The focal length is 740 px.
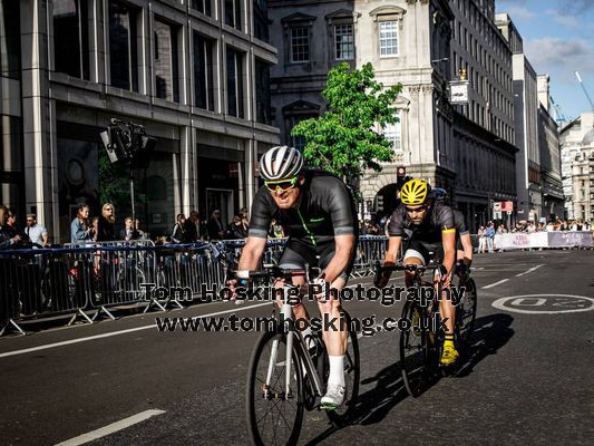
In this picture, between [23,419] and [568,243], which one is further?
[568,243]

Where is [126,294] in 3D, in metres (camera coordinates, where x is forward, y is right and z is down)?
(13.24, -3.06, 1.29)

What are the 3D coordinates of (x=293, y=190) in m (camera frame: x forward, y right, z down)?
(4.85, -0.02, -0.22)

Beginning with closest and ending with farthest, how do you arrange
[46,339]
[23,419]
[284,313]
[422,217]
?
[284,313] → [23,419] → [422,217] → [46,339]

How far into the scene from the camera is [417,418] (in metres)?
5.30

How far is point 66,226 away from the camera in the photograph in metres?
21.1

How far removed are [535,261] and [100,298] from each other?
19828 mm

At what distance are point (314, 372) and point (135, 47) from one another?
2257cm

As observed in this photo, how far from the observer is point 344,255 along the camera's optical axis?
15.9ft

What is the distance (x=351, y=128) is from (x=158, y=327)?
28512 millimetres

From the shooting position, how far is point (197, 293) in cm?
1499

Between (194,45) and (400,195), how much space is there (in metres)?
23.2

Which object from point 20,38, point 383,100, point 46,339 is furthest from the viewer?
point 383,100

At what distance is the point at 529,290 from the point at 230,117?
1804cm

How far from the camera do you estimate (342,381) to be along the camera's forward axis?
4.78 m

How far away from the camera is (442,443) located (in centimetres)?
467

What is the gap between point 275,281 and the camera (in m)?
4.96

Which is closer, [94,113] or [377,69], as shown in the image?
[94,113]

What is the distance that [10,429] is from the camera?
5306mm

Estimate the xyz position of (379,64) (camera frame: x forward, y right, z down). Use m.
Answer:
(52.55, 5.89, -11.33)

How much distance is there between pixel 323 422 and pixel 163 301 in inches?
365

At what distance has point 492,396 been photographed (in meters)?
5.93

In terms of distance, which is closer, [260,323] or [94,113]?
[260,323]
